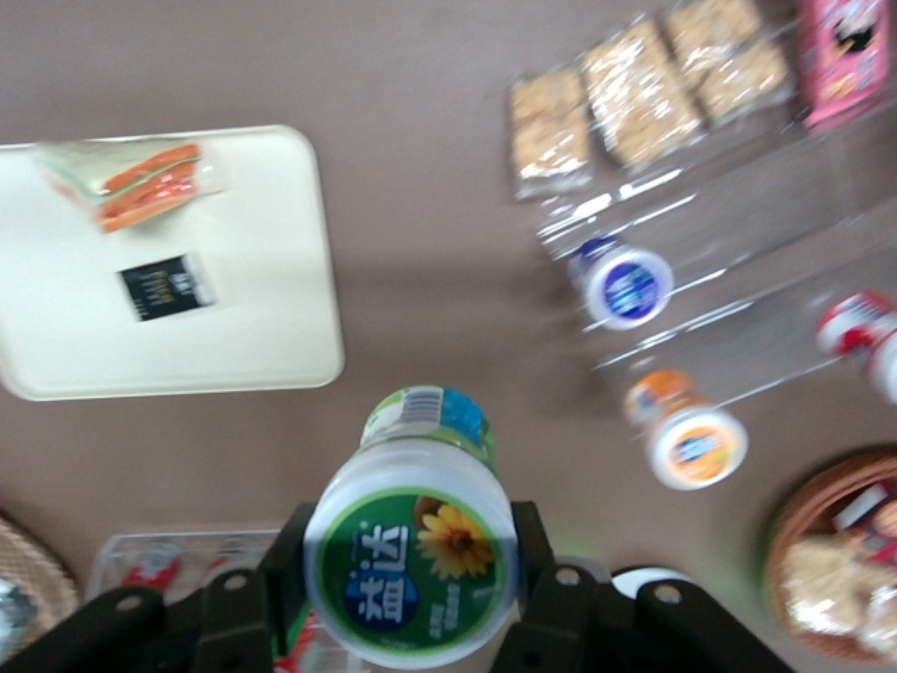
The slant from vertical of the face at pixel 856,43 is 88°.
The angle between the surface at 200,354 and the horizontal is 1°.
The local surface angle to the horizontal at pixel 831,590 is 9°.
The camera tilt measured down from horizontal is 71°.
